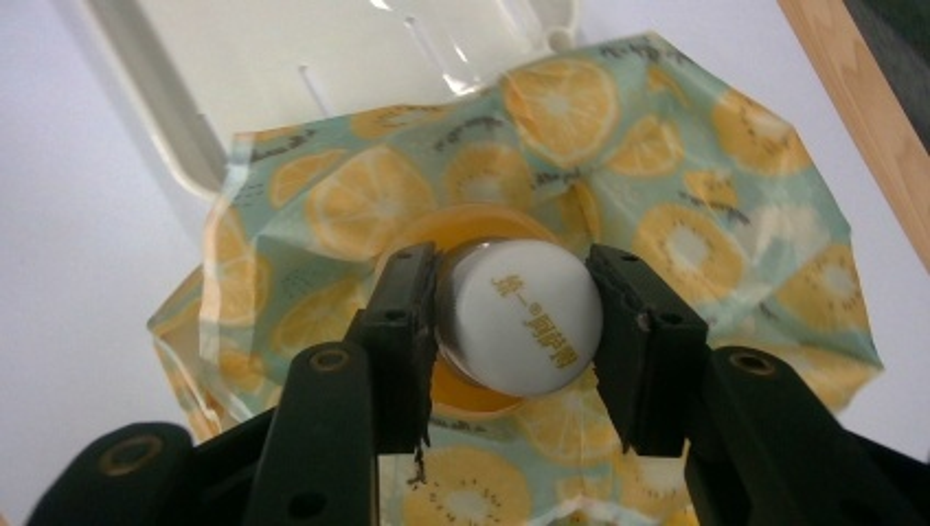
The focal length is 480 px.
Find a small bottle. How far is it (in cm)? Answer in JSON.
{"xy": [523, 318], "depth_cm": 9.0}
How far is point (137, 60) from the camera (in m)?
0.22
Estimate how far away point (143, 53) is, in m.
0.23
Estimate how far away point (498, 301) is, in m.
0.09
